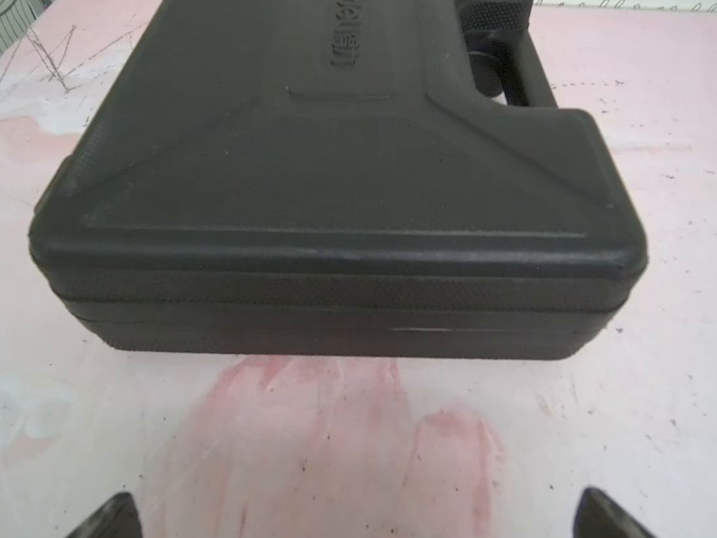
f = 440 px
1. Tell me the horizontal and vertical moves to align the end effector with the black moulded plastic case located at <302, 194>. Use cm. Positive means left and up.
+1.6, +4.7
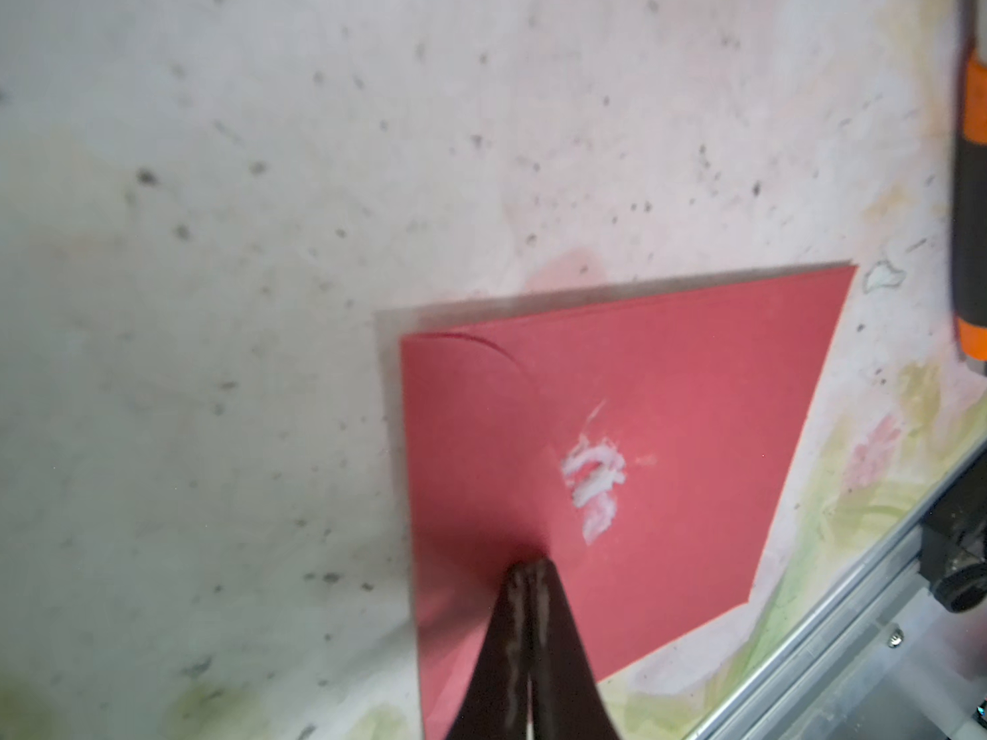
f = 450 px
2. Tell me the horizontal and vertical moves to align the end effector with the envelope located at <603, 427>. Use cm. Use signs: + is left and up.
-1.5, +3.2
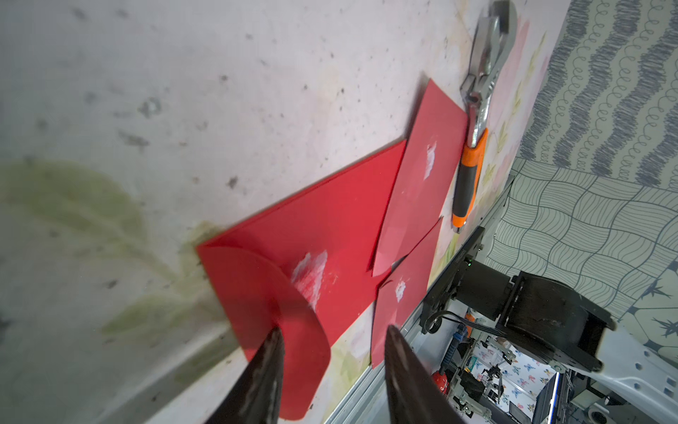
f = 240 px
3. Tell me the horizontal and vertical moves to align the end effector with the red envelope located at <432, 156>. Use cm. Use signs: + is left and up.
-6.8, +4.2
